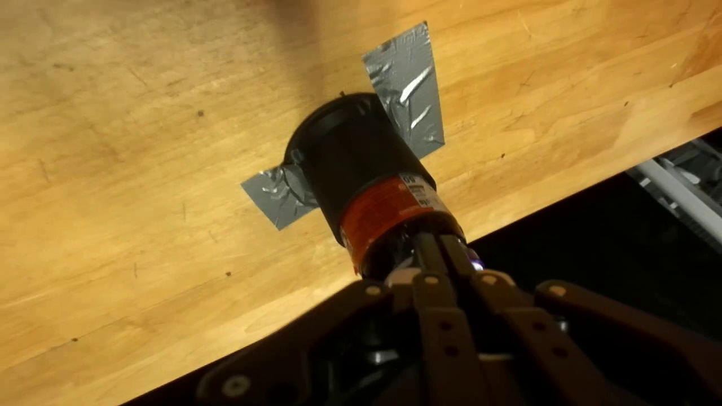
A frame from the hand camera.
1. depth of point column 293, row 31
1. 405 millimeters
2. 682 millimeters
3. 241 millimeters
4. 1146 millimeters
3.
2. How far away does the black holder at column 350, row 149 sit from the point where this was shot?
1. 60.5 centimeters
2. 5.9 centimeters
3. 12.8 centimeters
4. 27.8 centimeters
4.
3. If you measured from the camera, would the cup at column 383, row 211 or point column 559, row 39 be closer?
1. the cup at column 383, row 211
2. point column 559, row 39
1.
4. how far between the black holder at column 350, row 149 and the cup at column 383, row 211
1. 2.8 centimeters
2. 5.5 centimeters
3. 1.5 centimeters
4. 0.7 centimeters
2.
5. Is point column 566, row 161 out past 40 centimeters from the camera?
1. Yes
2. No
1.
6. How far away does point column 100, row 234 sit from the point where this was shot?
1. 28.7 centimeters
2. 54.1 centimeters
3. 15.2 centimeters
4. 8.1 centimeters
1.
